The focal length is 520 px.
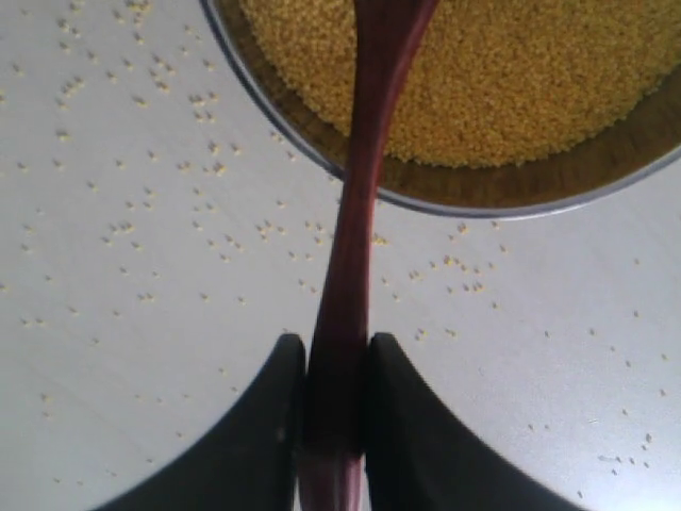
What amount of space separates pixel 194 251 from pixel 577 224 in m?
0.147

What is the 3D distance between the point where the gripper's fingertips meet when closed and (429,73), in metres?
0.078

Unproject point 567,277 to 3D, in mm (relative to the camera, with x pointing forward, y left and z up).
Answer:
(214, -93, -18)

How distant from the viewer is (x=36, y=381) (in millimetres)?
212

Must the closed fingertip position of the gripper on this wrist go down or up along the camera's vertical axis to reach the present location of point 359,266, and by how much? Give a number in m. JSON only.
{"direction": "up", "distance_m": 0.025}

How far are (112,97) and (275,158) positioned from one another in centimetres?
5.6

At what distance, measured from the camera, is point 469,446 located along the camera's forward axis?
75mm

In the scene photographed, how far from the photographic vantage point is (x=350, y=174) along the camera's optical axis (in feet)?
0.341

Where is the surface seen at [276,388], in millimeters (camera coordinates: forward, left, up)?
(91, 11, -27)

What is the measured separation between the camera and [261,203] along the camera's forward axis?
7.49 inches

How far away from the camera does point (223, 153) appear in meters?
0.182

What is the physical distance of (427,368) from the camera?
8.91 inches

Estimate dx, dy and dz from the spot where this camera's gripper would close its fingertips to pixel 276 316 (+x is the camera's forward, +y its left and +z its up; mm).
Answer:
(90, 24, -2)

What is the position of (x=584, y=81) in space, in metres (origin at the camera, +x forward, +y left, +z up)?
(0.138, -0.064, 0.040)

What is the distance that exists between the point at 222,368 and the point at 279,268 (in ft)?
0.170

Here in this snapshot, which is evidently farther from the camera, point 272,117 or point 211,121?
point 211,121

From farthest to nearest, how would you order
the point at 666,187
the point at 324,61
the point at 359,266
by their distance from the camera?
the point at 666,187
the point at 324,61
the point at 359,266

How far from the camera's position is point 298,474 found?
102 mm

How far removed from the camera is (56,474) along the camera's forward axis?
232mm

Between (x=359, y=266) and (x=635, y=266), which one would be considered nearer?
(x=359, y=266)

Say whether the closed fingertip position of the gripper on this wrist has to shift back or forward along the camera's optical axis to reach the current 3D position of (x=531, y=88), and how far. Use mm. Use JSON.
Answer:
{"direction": "forward", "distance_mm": 18}

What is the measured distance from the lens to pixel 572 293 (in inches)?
8.54

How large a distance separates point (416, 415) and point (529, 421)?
18.6 centimetres

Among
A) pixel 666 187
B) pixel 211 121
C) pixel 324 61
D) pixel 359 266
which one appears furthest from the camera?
pixel 666 187

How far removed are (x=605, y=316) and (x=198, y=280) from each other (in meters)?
0.169

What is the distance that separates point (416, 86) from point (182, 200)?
0.314 ft

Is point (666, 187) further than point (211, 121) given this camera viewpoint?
Yes
